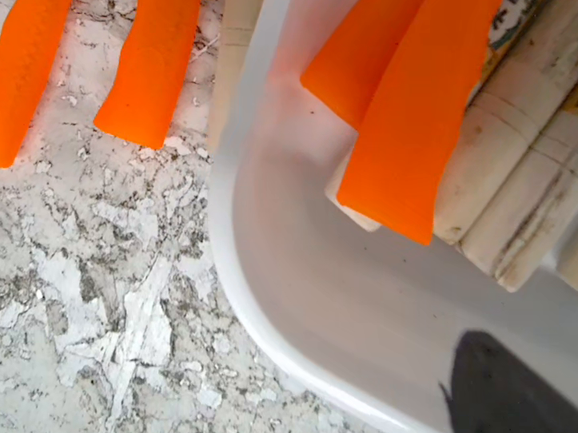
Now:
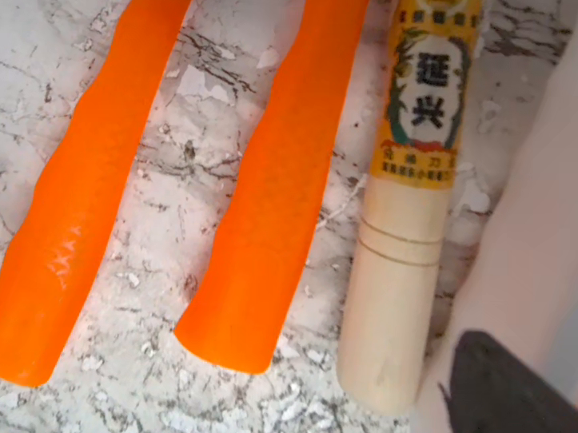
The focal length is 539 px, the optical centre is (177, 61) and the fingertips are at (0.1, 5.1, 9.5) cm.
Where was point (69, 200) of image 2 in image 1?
[21, 27]
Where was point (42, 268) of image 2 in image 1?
[5, 81]
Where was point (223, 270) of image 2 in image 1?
[126, 69]
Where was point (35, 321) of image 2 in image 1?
out of view
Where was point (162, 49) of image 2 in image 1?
out of view
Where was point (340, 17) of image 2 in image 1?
out of view
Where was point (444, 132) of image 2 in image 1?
out of view
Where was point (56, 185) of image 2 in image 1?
[16, 23]
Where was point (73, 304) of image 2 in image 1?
[27, 108]
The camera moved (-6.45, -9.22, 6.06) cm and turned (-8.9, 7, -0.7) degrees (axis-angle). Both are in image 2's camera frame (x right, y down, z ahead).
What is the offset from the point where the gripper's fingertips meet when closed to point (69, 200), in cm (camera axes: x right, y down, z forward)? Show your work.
Match in image 1: (21, 27)
Lens distortion: small
Without the rotation = (21, 27) rotated by (8.9, -7, 0.7) degrees = (-57, -65)
Shift in y = -65 − 200 = -265 px
Pixels from centre = -65 − 61 = -126 px
Depth = (focal length × move down − pixels from centre × move ahead) / shift = (539 × (-9.22) − (-126) × 6.06) / (-265) = (-4969.58 − (-763.56)) / (-265) = -4206.02 / (-265) = 15.9 cm
Right of the camera ≈ -3.2 cm
Down from the camera ≈ 3.8 cm
Offset = (right, down, depth) − fingertips = (-3.2, 3.8, 15.9) − (0.1, 5.1, 9.5) = (-3.3, -1.3, 6.4) cm
Is that point where the fingertips would close? no
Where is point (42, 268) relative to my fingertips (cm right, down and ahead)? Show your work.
Match in image 1: (5, 81)
Lens distortion: small
Without the rotation = (5, 81) rotated by (8.9, -7, 0.7) degrees = (-72, -7)
Shift in y = -7 − 268 = -275 px
Pixels from centre = -7 − 61 = -68 px
Depth = (focal length × move down − pixels from centre × move ahead) / shift = (539 × (-9.22) − (-68) × 6.06) / (-275) = (-4969.58 − (-412.08)) / (-275) = -4557.5 / (-275) = 16.6 cm
Right of the camera ≈ -4.2 cm
Down from the camera ≈ 6.0 cm
Offset = (right, down, depth) − fingertips = (-4.2, 6.0, 16.6) − (0.1, 5.1, 9.5) = (-4.3, 0.9, 7.1) cm
Is that point where the fingertips would close? no
